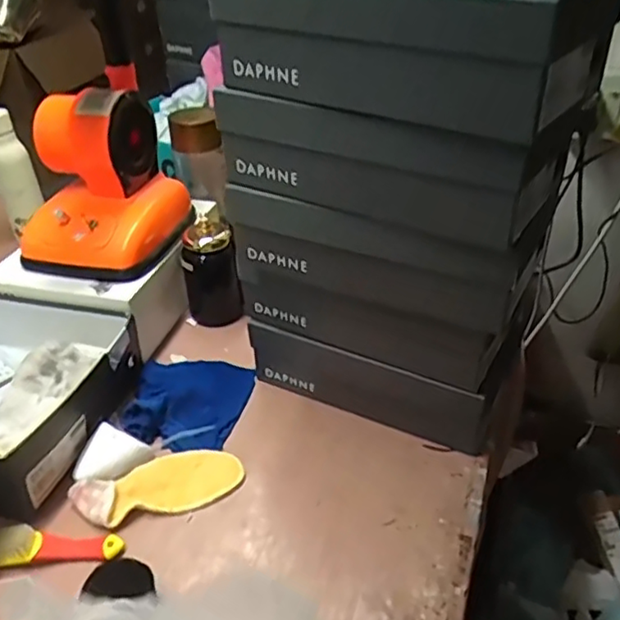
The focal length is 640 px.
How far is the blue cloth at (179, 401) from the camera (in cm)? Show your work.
Edge pixels: (125, 407), (245, 407)
Real size ≈ 14.9 cm
Size in pixels = 245 − 125 = 120 px
Depth = focal length × real size / size in pixels = 640 × 14.9 / 120 = 79.5 cm
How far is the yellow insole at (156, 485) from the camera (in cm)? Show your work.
Edge pixels: (77, 511), (242, 464)
Real size ≈ 18.6 cm
Size in pixels = √((242 − 77)² + (511 − 464)²) = 172 px
Depth = focal length × real size / size in pixels = 640 × 18.6 / 172 = 69.2 cm
